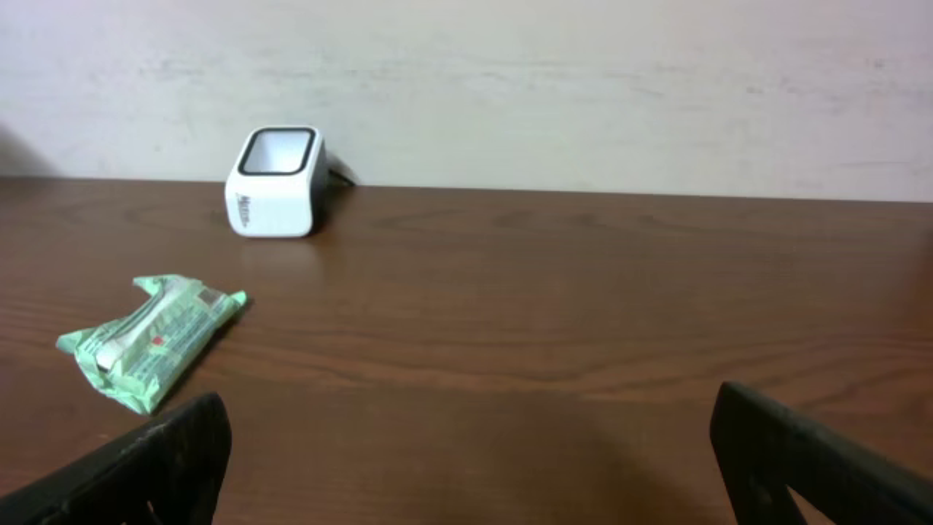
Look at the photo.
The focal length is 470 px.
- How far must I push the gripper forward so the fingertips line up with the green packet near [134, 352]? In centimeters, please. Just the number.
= 17.2
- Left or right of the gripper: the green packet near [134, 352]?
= left
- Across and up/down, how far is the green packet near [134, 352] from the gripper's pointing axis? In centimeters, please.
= left by 20.8, down by 10.5
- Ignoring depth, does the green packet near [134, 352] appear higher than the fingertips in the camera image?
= yes
